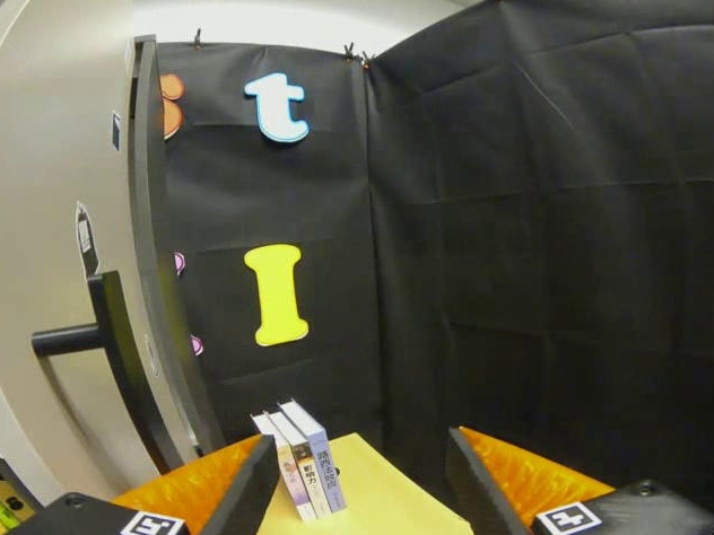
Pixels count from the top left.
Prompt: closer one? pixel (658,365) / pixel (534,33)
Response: pixel (658,365)

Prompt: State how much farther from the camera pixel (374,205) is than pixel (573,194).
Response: roughly 540 mm

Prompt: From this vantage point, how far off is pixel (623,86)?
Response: roughly 491 mm

